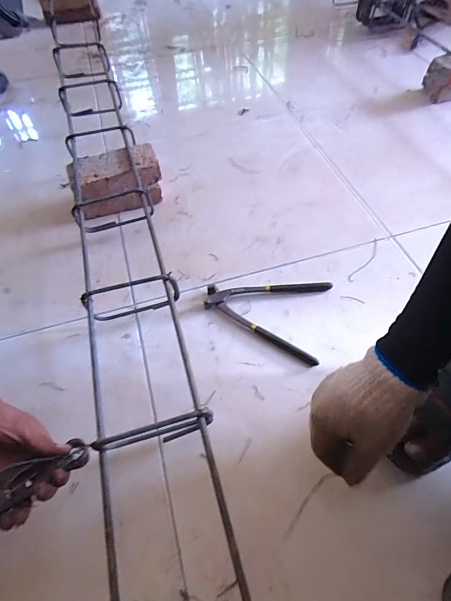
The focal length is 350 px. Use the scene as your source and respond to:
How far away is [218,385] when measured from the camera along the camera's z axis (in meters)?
0.528

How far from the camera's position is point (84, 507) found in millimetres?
455

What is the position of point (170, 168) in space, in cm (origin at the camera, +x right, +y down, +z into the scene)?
(-12.8, -31.0, 82.9)

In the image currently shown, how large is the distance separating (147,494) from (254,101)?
957mm

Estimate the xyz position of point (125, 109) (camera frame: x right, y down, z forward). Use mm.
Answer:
(-259, -496, 920)

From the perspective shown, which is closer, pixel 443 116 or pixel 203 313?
pixel 203 313

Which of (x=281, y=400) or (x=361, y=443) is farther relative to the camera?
(x=281, y=400)

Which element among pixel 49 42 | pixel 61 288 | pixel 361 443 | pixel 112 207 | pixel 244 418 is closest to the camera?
pixel 361 443

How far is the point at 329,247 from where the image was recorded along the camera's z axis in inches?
26.61

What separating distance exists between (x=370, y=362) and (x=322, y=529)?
229 mm

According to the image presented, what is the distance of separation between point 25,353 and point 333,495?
504mm

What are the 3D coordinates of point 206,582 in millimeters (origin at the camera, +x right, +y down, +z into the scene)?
(-21, 315, 396)

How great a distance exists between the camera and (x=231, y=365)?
21.52 inches

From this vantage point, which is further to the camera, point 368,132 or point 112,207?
point 368,132

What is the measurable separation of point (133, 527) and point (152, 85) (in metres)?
1.115

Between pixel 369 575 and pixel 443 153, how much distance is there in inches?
33.61

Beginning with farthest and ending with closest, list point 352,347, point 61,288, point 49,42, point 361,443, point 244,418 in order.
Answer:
point 49,42 → point 61,288 → point 352,347 → point 244,418 → point 361,443

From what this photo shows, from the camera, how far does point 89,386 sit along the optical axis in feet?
1.737

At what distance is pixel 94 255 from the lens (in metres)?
0.675

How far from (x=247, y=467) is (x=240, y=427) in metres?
0.050

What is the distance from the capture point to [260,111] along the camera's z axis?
3.151ft

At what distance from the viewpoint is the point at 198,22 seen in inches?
59.52

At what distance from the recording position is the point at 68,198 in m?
0.776
